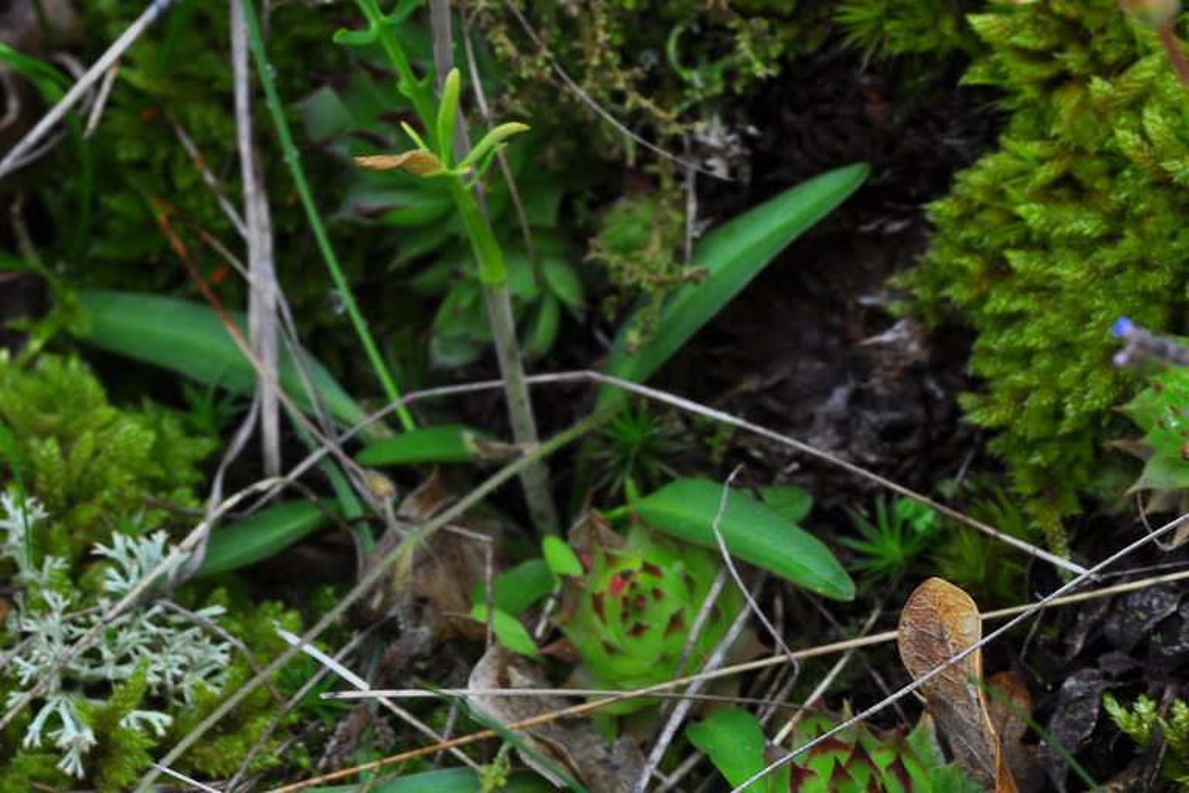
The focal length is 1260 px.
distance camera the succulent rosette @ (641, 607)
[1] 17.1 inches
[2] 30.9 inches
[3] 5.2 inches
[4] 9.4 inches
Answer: 4
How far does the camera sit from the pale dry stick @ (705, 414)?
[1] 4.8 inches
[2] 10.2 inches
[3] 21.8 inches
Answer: 2
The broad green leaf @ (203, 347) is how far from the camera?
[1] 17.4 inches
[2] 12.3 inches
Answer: 2
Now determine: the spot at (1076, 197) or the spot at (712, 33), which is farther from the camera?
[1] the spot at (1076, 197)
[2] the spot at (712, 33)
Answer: 2
